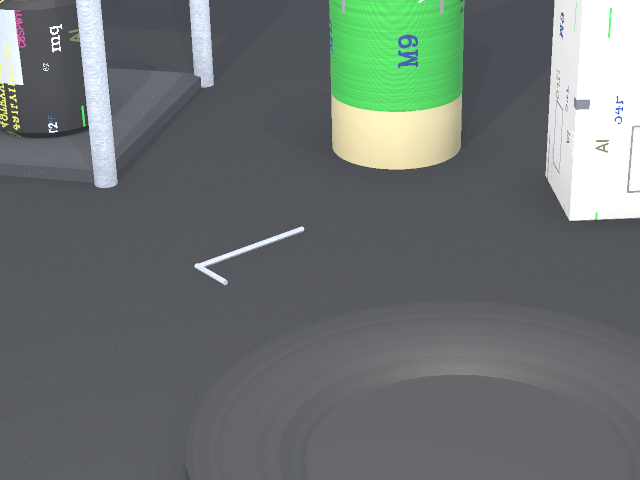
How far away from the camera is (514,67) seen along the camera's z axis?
107.7 cm

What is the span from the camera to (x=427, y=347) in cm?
66.0

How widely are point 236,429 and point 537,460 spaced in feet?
0.429

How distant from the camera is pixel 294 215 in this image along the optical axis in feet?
2.718

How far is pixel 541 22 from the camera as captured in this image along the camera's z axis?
46.77 inches

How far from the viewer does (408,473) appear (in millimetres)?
575

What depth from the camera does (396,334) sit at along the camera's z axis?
2.188ft

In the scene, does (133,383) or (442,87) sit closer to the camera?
(133,383)

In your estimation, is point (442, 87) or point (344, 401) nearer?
point (344, 401)

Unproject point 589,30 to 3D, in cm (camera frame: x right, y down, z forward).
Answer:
(15.1, -11.7, 76.1)

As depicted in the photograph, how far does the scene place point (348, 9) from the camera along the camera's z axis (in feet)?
2.818

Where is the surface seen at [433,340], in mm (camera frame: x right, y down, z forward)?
(55, 49, 664)

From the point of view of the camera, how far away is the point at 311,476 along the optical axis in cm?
57.5

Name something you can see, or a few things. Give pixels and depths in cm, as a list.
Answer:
- hex key (241,251): 78.0 cm

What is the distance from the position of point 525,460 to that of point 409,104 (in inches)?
13.53

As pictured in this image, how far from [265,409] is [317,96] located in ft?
1.493

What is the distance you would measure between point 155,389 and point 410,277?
6.73 inches

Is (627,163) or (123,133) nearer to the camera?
(627,163)
